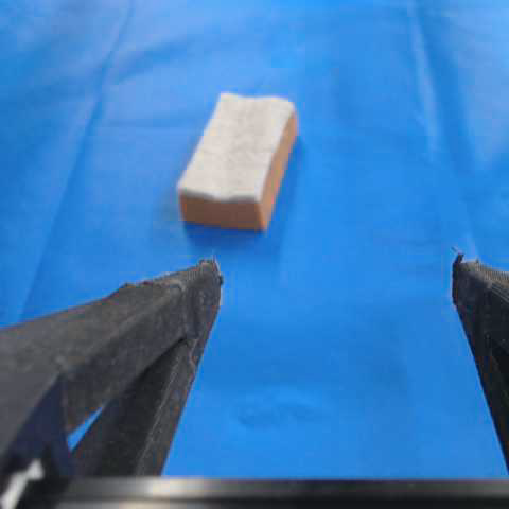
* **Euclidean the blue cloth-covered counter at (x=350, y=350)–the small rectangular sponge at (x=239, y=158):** 6.1in
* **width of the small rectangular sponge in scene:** 2.4in
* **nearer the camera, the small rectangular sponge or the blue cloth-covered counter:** the blue cloth-covered counter
